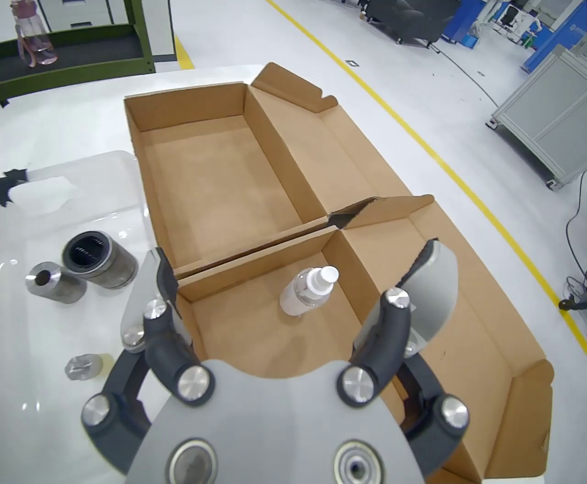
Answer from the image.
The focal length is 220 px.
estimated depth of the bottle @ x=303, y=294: 0.216 m
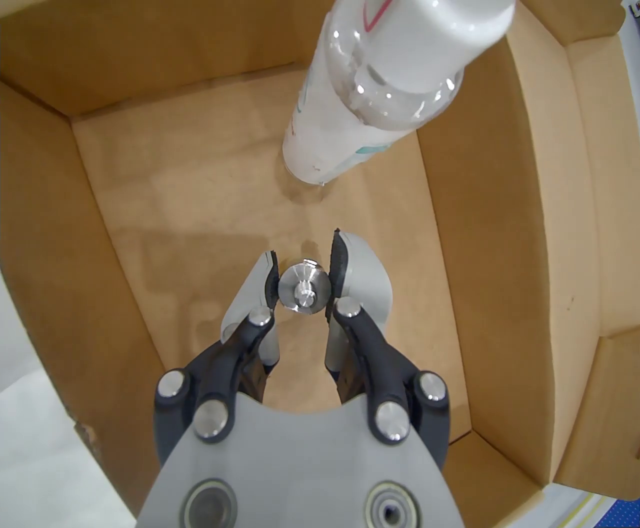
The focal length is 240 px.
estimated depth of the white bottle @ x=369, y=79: 0.055 m
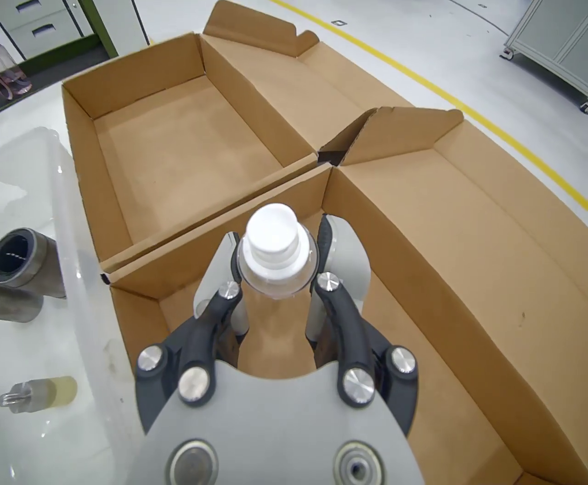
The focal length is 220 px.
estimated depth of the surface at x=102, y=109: 0.335 m
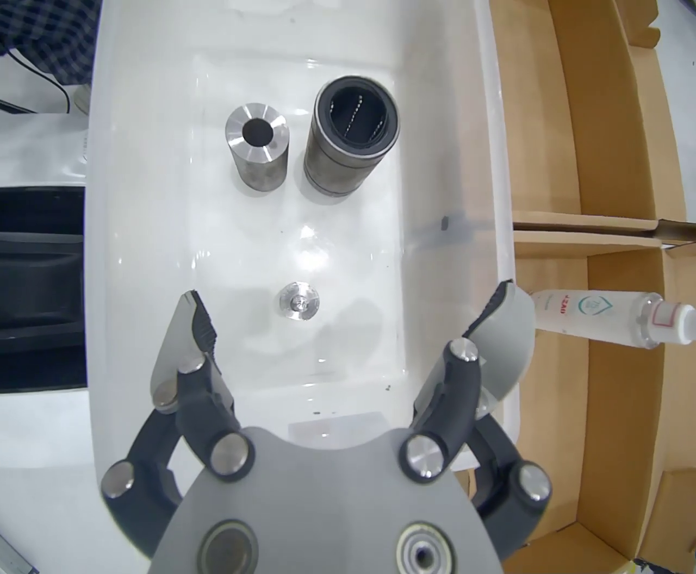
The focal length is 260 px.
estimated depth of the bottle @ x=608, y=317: 0.176 m
